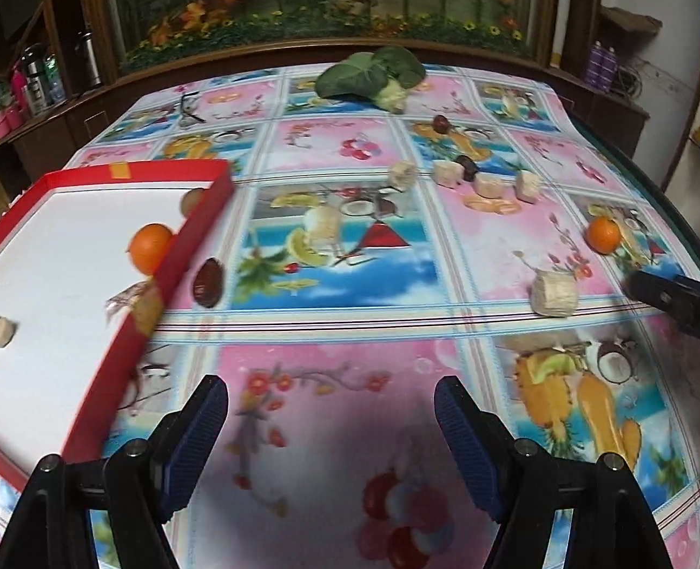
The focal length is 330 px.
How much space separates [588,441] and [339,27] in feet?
4.274

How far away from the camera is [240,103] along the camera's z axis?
400 mm

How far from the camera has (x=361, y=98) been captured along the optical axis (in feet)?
1.309

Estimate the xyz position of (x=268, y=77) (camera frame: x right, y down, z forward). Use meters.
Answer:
(-0.121, -0.318, 0.430)

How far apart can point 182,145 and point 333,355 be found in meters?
0.312

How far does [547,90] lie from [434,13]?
83.5 centimetres

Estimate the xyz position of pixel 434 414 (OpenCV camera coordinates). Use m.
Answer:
(0.038, 0.057, 0.136)

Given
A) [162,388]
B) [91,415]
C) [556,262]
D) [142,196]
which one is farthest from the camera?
[142,196]

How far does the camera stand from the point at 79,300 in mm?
163

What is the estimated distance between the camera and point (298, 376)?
0.148 metres

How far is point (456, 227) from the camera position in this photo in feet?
0.721

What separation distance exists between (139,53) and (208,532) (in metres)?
1.499

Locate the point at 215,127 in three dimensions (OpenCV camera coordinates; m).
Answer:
(-0.159, -0.190, 0.347)

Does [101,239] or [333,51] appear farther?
[333,51]

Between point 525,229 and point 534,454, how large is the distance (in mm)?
196

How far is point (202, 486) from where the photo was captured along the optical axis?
0.110 meters

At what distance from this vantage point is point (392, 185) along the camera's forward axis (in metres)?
0.252

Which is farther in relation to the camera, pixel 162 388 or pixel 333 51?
pixel 333 51

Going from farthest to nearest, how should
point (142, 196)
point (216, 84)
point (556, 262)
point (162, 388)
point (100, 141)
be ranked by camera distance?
point (216, 84)
point (100, 141)
point (142, 196)
point (556, 262)
point (162, 388)

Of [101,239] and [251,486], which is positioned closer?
[251,486]

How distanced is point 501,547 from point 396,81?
0.429 m

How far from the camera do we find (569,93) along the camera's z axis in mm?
956

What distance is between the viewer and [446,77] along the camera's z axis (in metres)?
0.425
